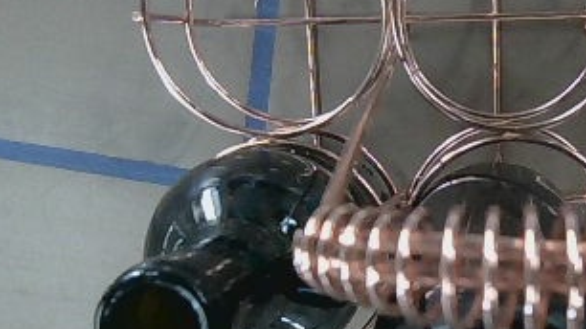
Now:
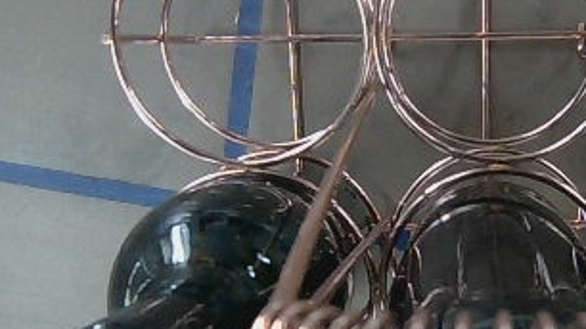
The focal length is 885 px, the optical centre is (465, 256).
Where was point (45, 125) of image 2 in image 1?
[71, 107]
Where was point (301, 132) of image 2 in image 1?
[319, 110]
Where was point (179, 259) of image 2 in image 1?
[210, 217]
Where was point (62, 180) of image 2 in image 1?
[88, 161]
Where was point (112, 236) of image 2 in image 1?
[137, 215]
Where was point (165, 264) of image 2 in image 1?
[198, 223]
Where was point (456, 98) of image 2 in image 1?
[468, 78]
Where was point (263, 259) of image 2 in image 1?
[290, 219]
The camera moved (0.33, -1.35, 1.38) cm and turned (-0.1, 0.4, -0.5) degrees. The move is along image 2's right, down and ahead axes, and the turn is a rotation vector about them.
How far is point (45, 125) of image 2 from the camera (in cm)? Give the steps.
Same point in image 1: (71, 107)
Lens distortion: small
With the camera's turn undone = (71, 107) rotated by (0.1, -0.4, 0.5) degrees = (65, 101)
Disparity in y = 101 − 125 = -24 px
Pixels from centre = 101 − 256 = -155 px
Depth = (focal length × move down − pixels from centre × move ahead) / disparity = (885 × (-1.35) − (-155) × 1.38) / (-24) = (-1194.75 − (-213.9)) / (-24) = -980.85 / (-24) = 40.9 cm
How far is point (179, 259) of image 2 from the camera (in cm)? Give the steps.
Same point in image 1: (210, 217)
Lens distortion: small
With the camera's turn undone = (210, 217) rotated by (0.1, -0.4, 0.5) degrees = (204, 213)
Disparity in y = 213 − 259 = -46 px
Pixels from centre = 213 − 256 = -43 px
Depth = (focal length × move down − pixels from centre × move ahead) / disparity = (885 × (-1.35) − (-43) × 1.38) / (-46) = (-1194.75 − (-59.34)) / (-46) = -1135.41 / (-46) = 24.7 cm
